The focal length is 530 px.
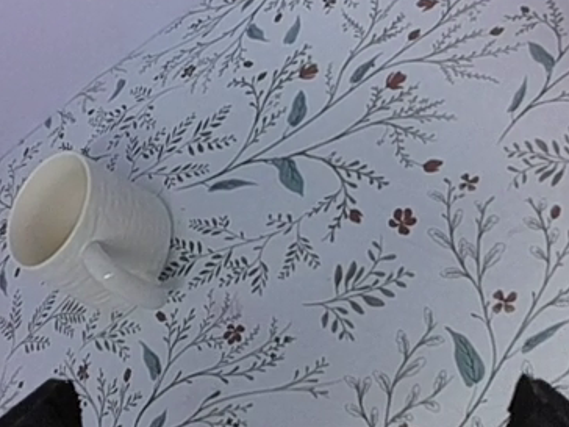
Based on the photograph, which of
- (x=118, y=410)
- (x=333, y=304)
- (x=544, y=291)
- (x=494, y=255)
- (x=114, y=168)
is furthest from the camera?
(x=114, y=168)

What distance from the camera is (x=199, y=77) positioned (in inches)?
17.94

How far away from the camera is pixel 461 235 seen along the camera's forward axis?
0.961 ft

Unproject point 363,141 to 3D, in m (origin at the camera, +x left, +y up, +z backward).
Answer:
(-0.052, 0.047, -0.350)

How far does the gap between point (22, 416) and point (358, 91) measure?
0.326 meters

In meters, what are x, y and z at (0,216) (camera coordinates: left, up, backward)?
(0.305, -0.010, -0.521)

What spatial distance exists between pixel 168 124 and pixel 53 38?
0.166 m

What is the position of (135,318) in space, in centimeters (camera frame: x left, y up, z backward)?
(10.9, -7.9, -37.9)

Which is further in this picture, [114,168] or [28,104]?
[28,104]

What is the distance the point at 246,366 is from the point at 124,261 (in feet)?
0.347

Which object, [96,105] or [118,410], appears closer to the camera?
[118,410]

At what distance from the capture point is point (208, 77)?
1.477ft

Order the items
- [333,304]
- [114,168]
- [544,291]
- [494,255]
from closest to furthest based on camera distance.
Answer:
[544,291] → [494,255] → [333,304] → [114,168]

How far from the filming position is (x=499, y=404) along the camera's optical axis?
0.814ft

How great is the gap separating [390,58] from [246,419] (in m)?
0.263

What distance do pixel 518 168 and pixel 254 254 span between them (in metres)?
0.177

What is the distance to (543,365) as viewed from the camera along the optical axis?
245 millimetres

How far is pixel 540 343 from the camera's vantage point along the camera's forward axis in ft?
0.820

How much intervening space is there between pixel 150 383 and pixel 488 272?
23.1cm

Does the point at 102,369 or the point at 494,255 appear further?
the point at 102,369

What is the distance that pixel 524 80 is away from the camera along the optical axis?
1.016ft

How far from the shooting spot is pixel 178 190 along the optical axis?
16.19 inches

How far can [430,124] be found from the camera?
331 millimetres
